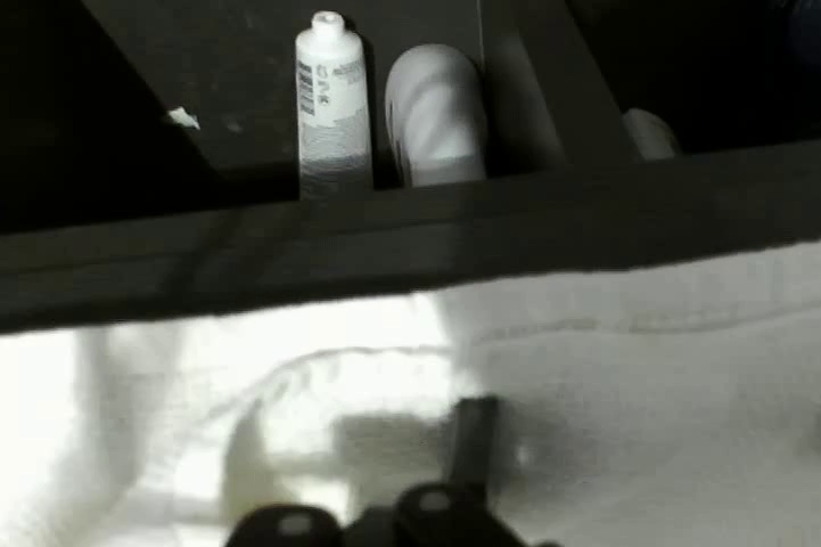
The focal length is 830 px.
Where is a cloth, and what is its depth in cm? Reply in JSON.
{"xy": [30, 494], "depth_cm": 16.0}
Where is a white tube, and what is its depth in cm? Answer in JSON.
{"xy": [333, 123], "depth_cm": 40.4}
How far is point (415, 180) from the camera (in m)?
0.312
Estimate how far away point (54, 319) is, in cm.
16.5
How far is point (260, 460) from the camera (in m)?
0.157
